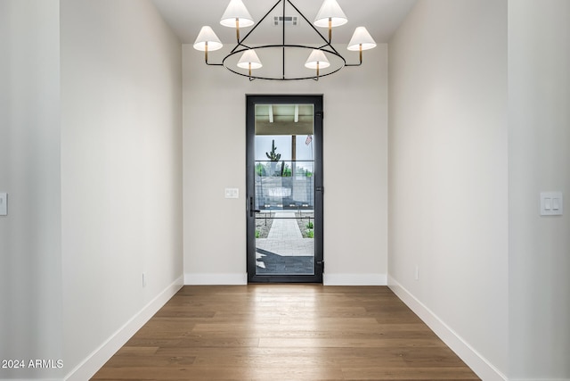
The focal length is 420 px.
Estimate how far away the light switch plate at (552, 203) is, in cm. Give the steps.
Edge pixels: (551, 191), (551, 215)
True size ≈ 12.6 cm
Apparent size = 215 - 191 = 24 px
Distance from the camera = focal length * true size / apparent size = 420 * 12.6 / 24 = 220.5 cm
